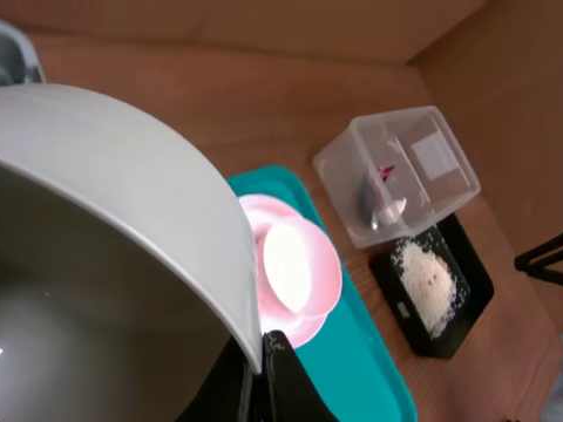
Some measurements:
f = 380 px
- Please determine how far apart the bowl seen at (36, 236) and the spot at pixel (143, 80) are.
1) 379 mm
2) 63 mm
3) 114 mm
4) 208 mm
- 1
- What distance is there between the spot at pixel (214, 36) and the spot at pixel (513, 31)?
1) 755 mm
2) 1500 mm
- 1
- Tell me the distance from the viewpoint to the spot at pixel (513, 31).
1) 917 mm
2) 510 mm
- 1
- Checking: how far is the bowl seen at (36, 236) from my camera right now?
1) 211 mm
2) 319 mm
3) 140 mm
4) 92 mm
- 3
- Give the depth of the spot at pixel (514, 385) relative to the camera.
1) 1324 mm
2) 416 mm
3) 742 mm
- 3
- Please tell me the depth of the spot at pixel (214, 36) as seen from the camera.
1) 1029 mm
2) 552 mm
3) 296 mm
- 2
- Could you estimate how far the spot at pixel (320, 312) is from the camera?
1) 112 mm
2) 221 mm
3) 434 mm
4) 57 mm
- 3
